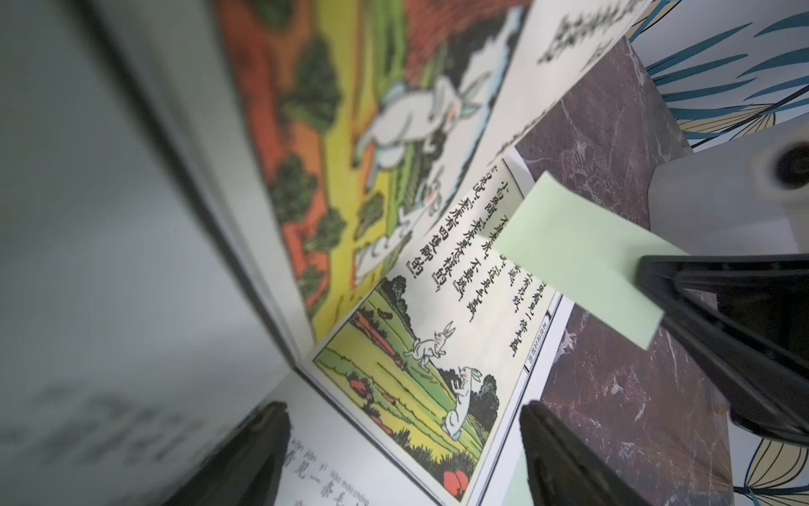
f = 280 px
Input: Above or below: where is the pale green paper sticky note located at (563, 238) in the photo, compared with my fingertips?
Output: above
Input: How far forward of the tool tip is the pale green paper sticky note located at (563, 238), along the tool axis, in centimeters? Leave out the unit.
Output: 8.2
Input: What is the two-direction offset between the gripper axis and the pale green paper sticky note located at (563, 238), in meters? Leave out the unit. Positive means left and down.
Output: [-0.089, -0.023]
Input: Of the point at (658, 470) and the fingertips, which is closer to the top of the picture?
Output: the fingertips
